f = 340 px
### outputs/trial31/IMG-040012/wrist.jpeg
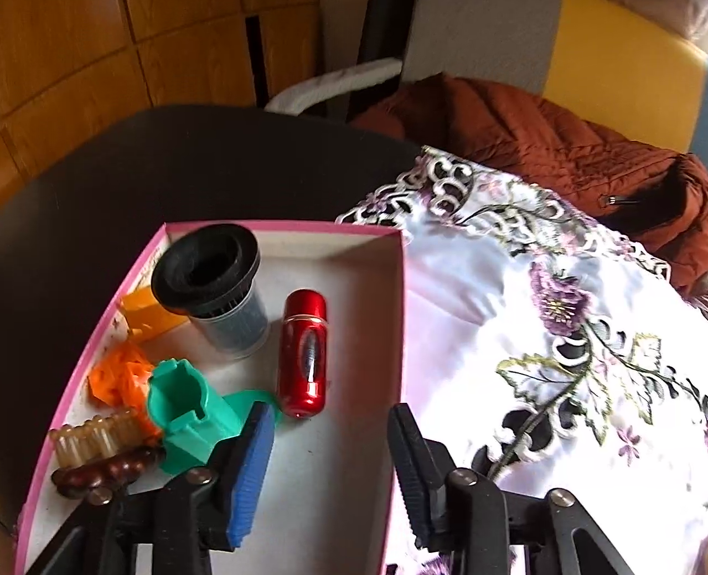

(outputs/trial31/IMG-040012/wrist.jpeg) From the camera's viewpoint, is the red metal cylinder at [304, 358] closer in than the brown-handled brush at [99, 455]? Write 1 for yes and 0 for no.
0
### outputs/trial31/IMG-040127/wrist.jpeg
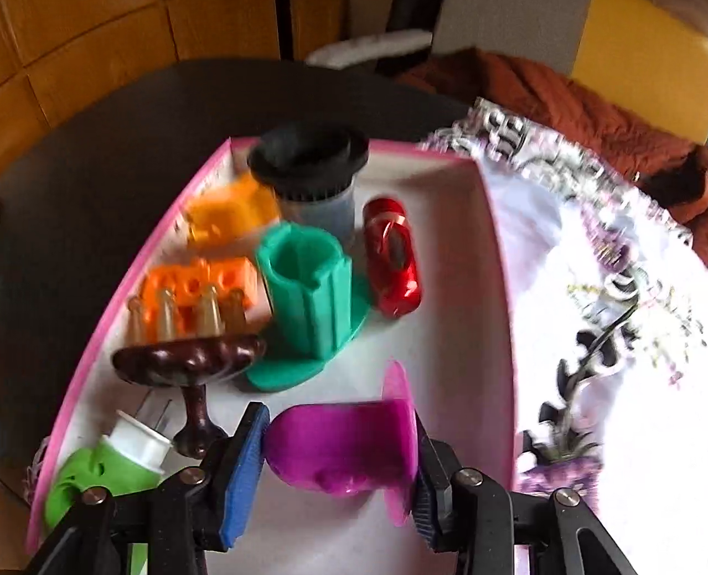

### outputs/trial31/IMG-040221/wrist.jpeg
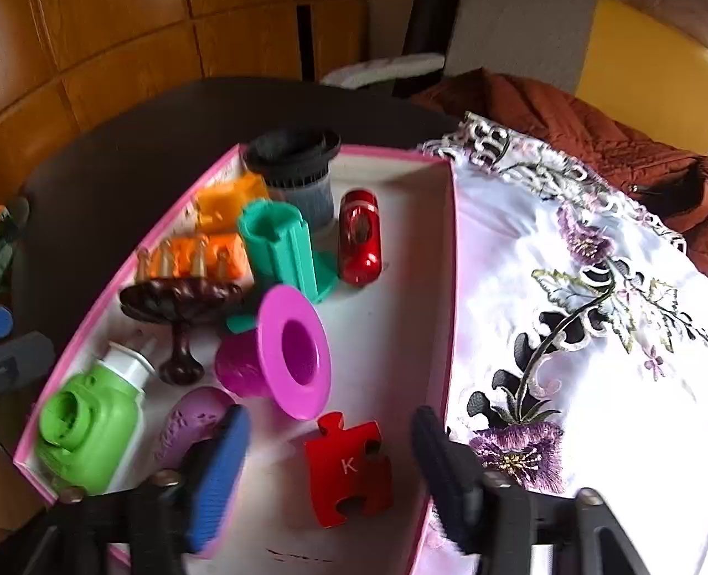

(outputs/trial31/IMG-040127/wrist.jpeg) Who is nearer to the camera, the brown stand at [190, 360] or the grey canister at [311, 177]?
The brown stand is closer.
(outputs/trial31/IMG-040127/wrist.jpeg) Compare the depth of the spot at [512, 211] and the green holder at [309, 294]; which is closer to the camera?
Should be the green holder at [309, 294].
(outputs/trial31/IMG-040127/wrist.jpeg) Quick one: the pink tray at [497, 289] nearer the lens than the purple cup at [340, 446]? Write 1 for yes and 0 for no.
0
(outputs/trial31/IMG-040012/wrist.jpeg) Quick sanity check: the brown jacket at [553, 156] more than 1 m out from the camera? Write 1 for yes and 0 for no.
0
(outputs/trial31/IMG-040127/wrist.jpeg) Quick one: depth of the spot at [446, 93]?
Looks like 0.590 m.
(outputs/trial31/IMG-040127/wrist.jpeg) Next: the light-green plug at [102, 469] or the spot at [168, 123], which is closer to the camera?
Closer: the light-green plug at [102, 469]
